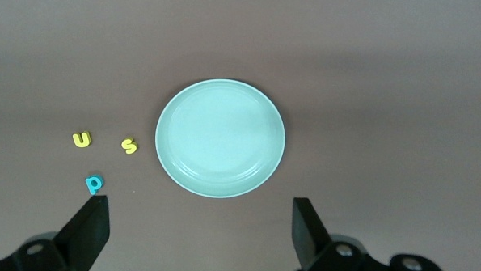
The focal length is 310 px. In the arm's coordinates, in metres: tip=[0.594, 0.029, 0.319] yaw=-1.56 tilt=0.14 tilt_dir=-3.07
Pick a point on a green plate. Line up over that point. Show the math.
Green plate: pixel (219, 137)
Where the gripper would land: (212, 80)
Gap right in the image ≈ 0.008 m
Gap up in the image ≈ -0.099 m
Image right, in the arm's axes = (cos(yaw), sin(yaw)) = (cos(-1.56), sin(-1.56)) = (0.011, -1.000)
Image up, in the arm's axes = (-sin(yaw), cos(yaw)) = (1.000, 0.011)
Move = gap right × image right + gap up × image up = 0.008 × (0.011, -1.000) + (-0.099) × (1.000, 0.011) = (-0.099, -0.009) m
Target = tip + move = (0.594, 0.029) + (-0.099, -0.009) = (0.495, 0.020) m
Length of the move = √((-0.099)² + (-0.009)²) = 0.099 m
Already lined up (within 0.02 m)? 0.099 ≥ 0.02, so no
